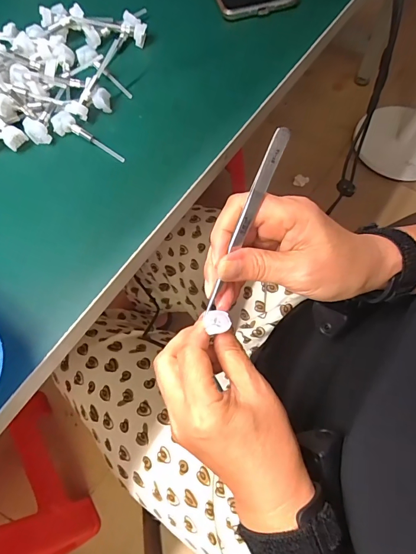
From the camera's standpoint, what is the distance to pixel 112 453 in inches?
16.98

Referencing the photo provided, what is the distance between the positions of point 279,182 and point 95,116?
38.44 inches

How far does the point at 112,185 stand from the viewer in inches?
11.61

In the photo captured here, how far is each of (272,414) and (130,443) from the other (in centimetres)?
24.6

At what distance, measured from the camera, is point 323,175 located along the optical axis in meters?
1.241

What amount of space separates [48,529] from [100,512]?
191 millimetres

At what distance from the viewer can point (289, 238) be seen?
0.242 m

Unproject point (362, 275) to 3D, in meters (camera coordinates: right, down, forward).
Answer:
(0.105, -0.001, 0.249)

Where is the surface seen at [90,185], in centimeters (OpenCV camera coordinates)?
(-9.6, -7.5, 29.7)

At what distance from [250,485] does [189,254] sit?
0.362m

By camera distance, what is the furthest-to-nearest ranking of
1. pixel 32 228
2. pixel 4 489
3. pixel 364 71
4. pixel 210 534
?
pixel 364 71
pixel 4 489
pixel 210 534
pixel 32 228

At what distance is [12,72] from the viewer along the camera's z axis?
1.026 feet

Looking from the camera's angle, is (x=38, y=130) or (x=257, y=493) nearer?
(x=257, y=493)

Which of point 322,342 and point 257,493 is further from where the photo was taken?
point 322,342

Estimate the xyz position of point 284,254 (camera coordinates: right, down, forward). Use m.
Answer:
(0.051, -0.015, 0.243)

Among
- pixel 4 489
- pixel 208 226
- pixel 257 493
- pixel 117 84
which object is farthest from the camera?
pixel 4 489

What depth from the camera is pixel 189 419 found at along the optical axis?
220mm

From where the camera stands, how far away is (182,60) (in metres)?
0.343

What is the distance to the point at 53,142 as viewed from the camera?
306 millimetres

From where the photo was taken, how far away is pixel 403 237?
282mm

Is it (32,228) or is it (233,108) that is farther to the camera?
(233,108)

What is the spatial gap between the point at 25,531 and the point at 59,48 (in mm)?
711

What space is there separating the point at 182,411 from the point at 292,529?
0.308ft
